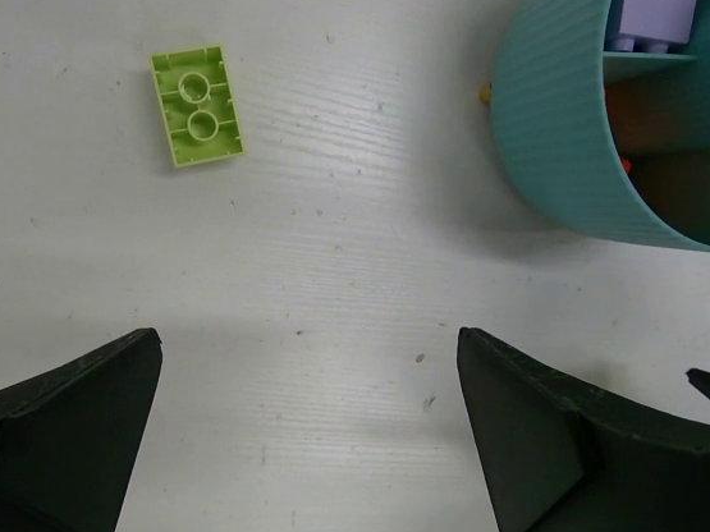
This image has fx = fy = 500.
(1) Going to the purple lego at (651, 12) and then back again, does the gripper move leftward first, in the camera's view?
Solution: no
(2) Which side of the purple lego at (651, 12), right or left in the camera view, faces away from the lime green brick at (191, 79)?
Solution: right
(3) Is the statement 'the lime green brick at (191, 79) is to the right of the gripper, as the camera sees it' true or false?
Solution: false
